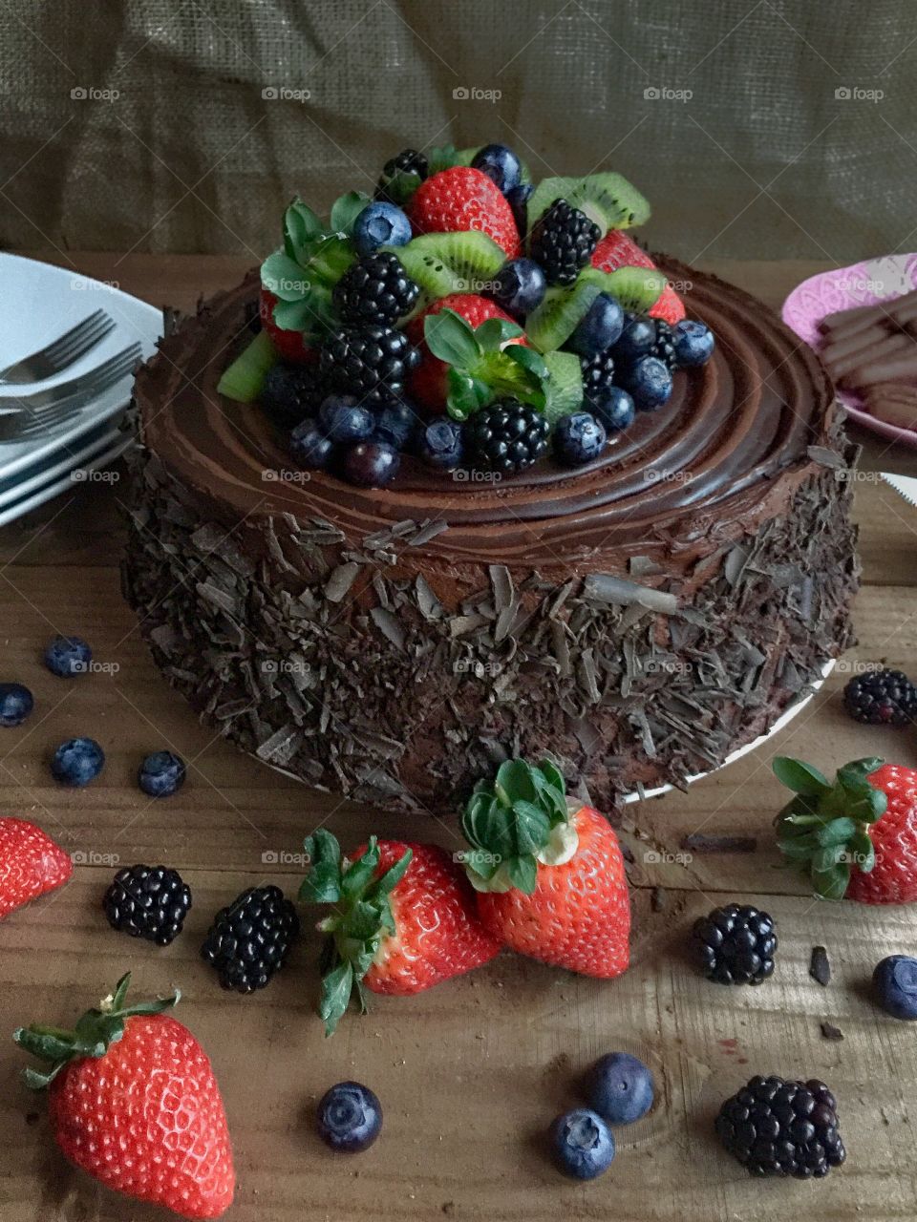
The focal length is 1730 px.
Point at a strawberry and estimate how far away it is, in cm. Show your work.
Position in the image: (136, 1105)
Edge pixels: (77, 1024), (222, 1212)
Span in the image = √((222 − 77)² + (1212 − 1024)²) = 237 px
Physical span ≈ 5.2 cm
Distance from the camera = focal length × physical span ÷ span in the image = 1730 × 5.2 ÷ 237 = 38.0 cm
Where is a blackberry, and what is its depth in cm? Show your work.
Position in the image: (782, 1128)
Edge pixels: (719, 1115), (842, 1143)
Span in the image = √((842 − 719)² + (1143 − 1115)²) = 126 px
Physical span ≈ 2.9 cm
Distance from the camera = focal length × physical span ÷ span in the image = 1730 × 2.9 ÷ 126 = 39.8 cm
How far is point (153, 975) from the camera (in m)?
0.43
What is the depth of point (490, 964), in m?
0.43
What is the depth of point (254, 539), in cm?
42.5
